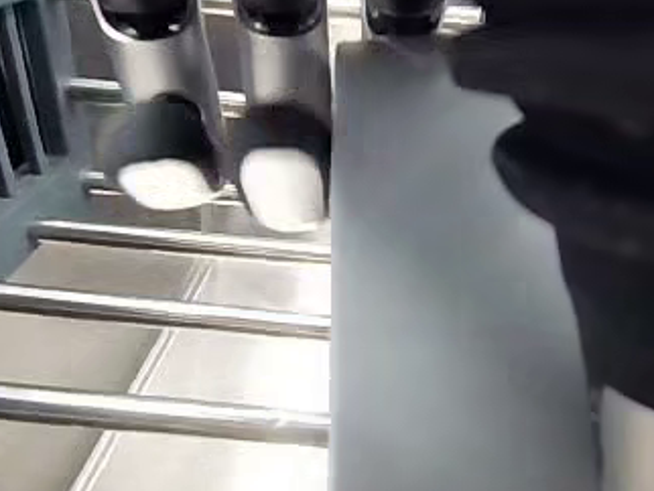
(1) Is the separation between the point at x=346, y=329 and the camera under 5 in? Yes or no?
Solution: yes
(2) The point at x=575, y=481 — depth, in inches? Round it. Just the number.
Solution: 4
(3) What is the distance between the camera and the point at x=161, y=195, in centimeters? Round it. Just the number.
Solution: 12
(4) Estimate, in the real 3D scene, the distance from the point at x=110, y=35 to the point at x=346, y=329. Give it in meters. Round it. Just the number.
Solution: 0.07
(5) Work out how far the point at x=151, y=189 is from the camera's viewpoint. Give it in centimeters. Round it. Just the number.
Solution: 12
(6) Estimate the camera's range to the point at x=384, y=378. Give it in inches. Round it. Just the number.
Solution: 4
